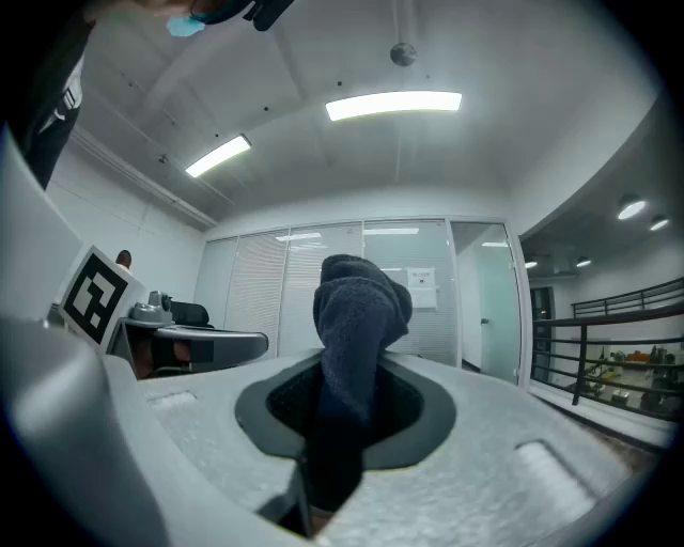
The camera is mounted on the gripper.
### For this image, determine the depth of pixel (x=253, y=225). (Unit: feet)
8.6 ft

### Compute the depth of pixel (x=220, y=325) in camera coordinates. (Unit: feet)
7.5 ft

### Of pixel (x=395, y=140) and pixel (x=363, y=159), is the latter farther from the camera? Write 1 for yes and 0 for no.
1

### How far apart, point to point, are pixel (x=220, y=325) and pixel (x=449, y=151)? (Unit: feet)
15.7 ft

